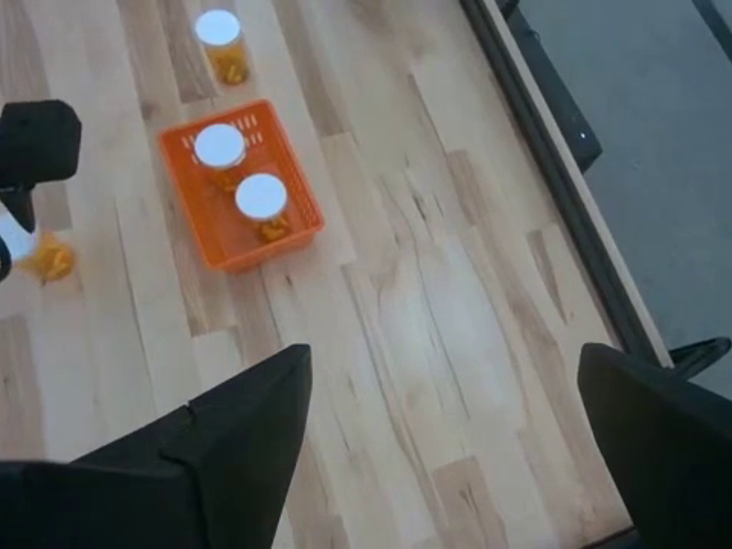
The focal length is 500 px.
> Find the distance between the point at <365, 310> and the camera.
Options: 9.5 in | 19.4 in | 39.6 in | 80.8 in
19.4 in
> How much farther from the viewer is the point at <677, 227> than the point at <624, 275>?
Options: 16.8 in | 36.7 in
36.7 in
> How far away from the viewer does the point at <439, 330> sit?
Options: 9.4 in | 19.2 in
19.2 in
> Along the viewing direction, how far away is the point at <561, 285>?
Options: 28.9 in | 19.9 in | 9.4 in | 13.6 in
19.9 in
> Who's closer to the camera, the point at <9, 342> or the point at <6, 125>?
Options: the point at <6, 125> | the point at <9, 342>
the point at <6, 125>
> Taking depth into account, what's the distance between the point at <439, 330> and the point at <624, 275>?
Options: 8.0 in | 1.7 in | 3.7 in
8.0 in
